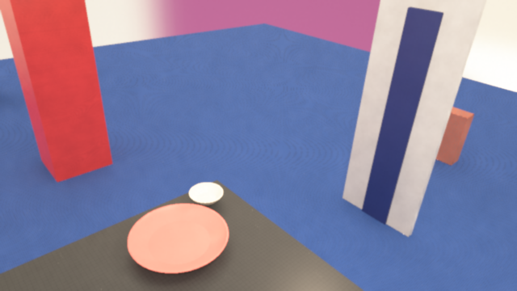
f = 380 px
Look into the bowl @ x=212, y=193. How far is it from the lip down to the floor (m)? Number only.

0.023

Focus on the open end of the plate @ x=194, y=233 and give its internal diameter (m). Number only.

0.248

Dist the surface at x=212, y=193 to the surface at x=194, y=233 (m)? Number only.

0.178

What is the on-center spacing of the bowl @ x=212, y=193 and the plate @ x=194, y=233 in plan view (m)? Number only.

0.189

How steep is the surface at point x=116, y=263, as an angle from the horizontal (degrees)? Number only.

0

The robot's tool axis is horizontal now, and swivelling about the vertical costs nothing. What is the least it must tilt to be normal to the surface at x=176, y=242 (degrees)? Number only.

90

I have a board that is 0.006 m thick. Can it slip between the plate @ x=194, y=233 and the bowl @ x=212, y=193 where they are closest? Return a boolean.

True

